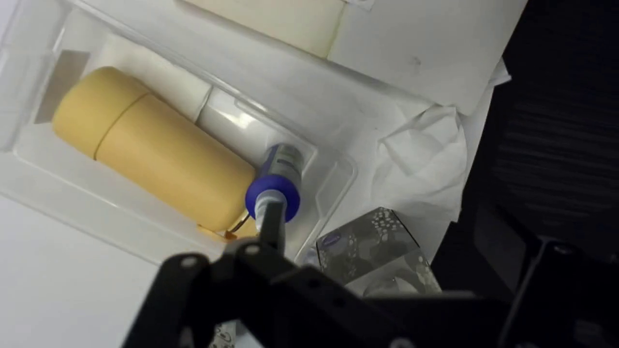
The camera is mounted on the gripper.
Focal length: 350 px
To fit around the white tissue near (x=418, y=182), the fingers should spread 11.1 centimeters.
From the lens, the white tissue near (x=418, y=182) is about 47.4 centimeters away.
